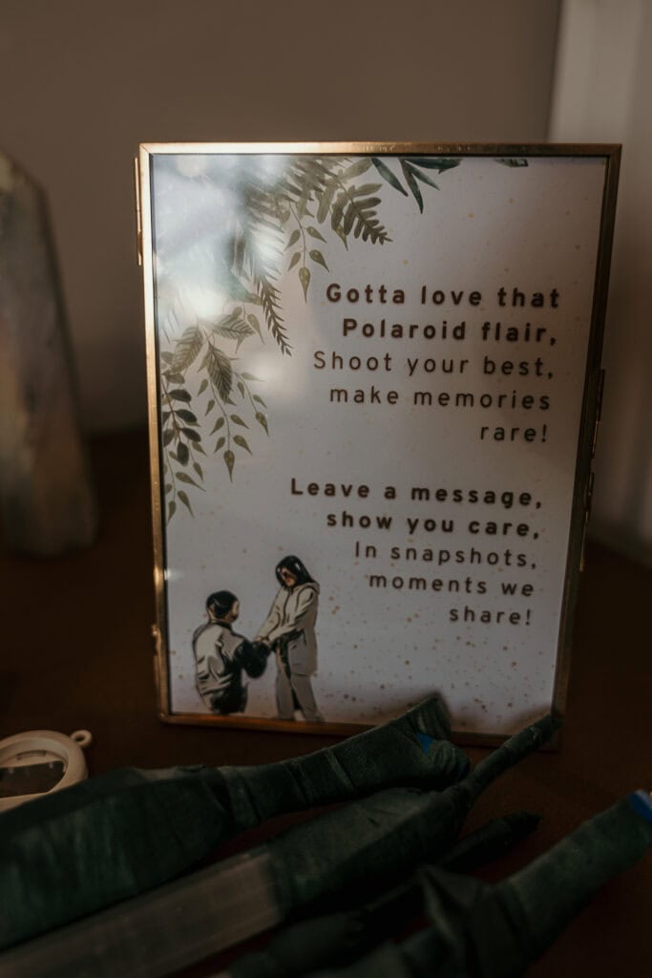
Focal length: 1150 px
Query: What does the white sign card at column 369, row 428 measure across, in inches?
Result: 5.5 inches
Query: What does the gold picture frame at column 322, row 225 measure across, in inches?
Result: 5.4 inches
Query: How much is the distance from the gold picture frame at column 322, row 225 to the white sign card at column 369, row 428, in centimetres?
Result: 6.5 centimetres
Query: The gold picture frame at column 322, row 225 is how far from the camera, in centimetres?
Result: 35.3 centimetres
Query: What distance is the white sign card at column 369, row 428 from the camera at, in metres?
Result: 0.370 metres
